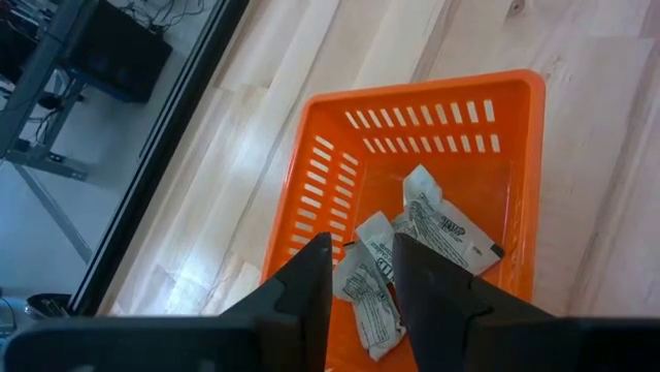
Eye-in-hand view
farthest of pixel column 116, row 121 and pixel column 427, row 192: pixel column 116, row 121
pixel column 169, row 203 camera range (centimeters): 32.0
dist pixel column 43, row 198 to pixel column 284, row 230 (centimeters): 332.4
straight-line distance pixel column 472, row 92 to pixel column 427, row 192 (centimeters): 5.0
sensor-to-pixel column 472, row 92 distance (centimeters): 13.9
